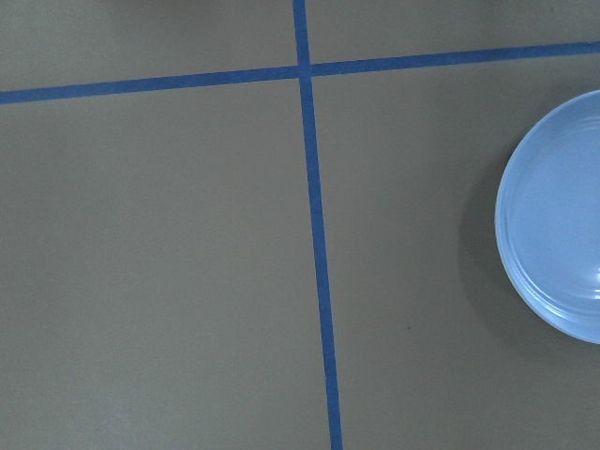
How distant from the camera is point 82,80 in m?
0.35

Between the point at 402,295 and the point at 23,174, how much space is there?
0.33 meters

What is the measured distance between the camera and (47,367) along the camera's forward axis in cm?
36.6

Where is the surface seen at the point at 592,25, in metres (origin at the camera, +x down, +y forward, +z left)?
(-0.165, 0.353, -0.240)

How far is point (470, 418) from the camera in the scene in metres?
0.37

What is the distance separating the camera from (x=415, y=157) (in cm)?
35.8

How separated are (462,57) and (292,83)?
0.461 feet

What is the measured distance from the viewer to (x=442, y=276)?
364mm

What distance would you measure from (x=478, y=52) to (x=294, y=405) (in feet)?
1.08

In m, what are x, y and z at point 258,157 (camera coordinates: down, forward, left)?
(-0.057, 0.357, 0.034)

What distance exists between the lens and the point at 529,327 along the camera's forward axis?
36.7 centimetres

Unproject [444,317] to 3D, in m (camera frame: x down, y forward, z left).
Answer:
(0.076, 0.365, -0.122)

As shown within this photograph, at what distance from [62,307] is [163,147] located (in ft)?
0.52

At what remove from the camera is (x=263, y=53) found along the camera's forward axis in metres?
0.35

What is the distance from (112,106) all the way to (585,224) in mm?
401

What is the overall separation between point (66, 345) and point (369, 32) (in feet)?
1.19

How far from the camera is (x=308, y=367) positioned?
367mm

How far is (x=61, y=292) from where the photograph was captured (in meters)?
0.36
